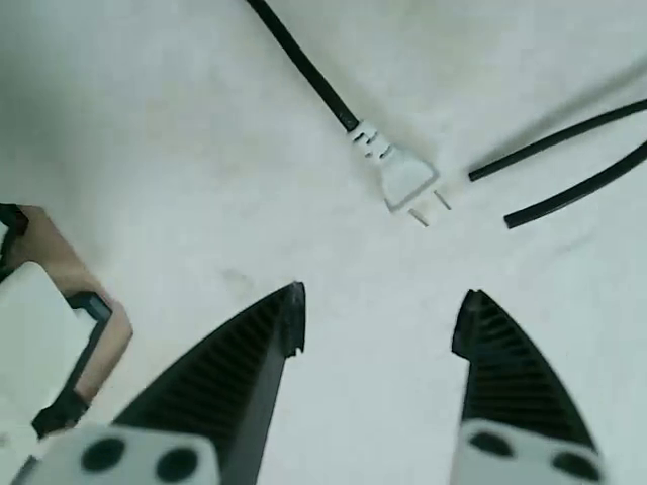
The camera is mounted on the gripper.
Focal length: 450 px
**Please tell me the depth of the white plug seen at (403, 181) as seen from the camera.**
188 mm

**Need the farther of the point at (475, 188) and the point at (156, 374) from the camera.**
the point at (156, 374)

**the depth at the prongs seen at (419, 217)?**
195 mm

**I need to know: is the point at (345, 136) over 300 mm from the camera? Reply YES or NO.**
NO

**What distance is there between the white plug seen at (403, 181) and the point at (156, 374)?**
155 mm

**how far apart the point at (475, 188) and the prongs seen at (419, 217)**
26 mm

